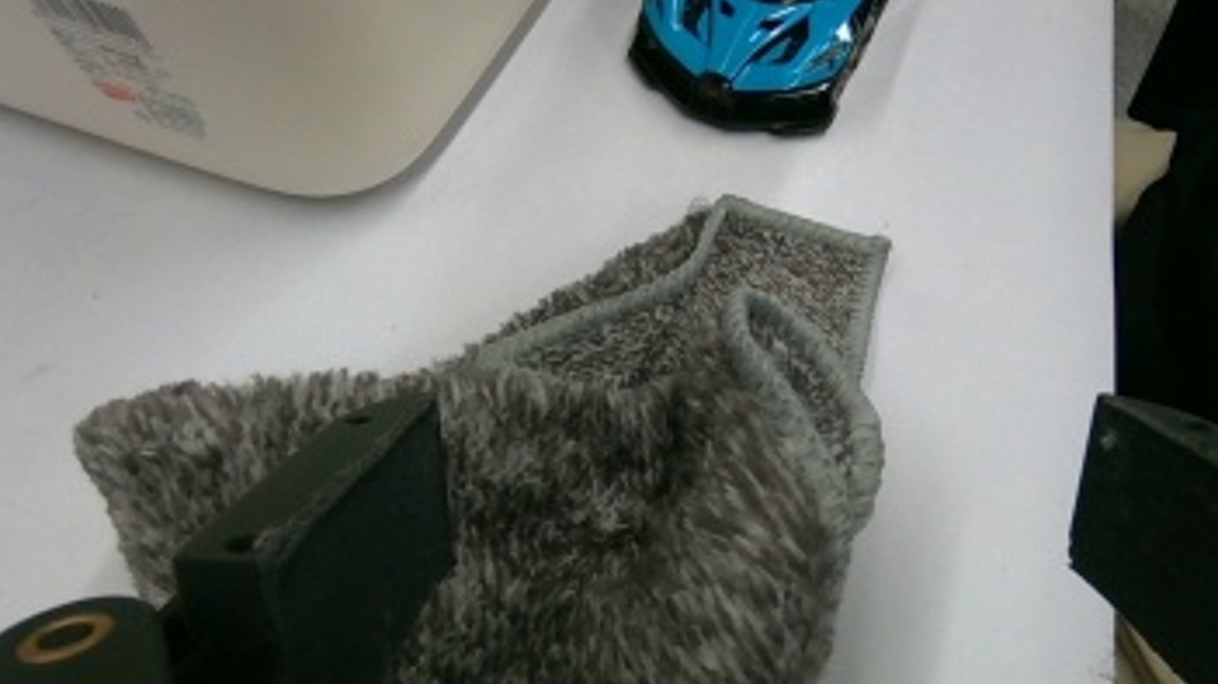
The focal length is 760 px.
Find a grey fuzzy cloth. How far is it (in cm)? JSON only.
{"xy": [664, 446], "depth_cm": 14.8}
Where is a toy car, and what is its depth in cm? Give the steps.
Position in the image: (751, 36)
Edges: (633, 46), (862, 46)
Size in the image = 862 - 633 = 229 px
Physical size ≈ 6.9 cm
Depth = focal length * physical size / size in the image = 760 * 6.9 / 229 = 22.9 cm
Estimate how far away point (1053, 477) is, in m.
0.184
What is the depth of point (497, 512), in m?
0.128
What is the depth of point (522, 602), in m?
0.125
